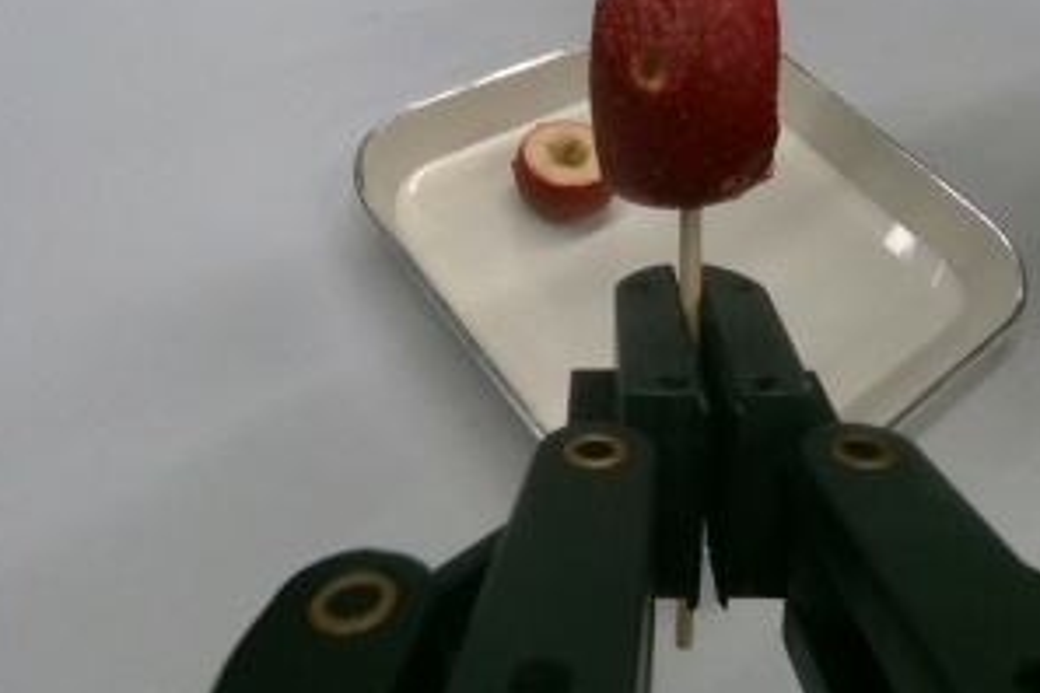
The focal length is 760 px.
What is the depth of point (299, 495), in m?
0.167
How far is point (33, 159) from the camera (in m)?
0.212
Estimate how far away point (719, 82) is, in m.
0.083
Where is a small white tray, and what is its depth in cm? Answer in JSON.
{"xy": [947, 243], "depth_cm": 23.2}
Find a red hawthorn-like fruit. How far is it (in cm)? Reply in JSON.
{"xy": [688, 75], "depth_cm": 8.3}
